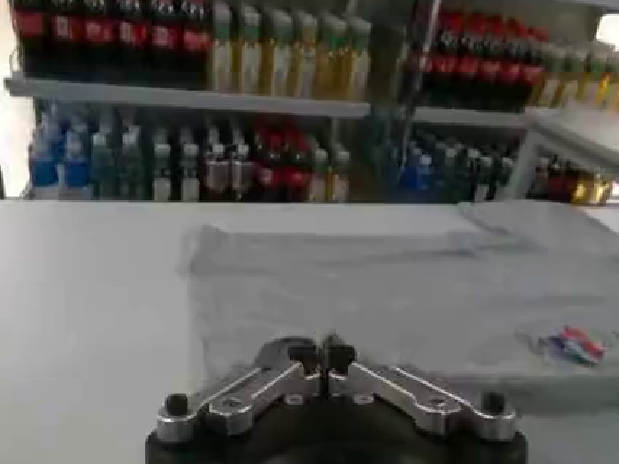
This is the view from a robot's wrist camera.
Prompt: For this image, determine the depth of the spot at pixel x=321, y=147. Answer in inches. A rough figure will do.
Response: The camera is 57 in from the spot at pixel x=321, y=147.

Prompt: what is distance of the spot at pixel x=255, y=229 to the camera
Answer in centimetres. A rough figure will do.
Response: 49 cm or so.

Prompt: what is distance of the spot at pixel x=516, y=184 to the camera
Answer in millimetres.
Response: Approximately 1356 mm.

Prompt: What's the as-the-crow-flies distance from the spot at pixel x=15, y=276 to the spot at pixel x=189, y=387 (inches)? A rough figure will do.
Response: 7 in

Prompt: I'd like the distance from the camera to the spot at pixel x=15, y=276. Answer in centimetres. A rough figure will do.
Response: Depth: 37 cm.

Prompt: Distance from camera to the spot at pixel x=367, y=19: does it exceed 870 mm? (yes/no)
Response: yes

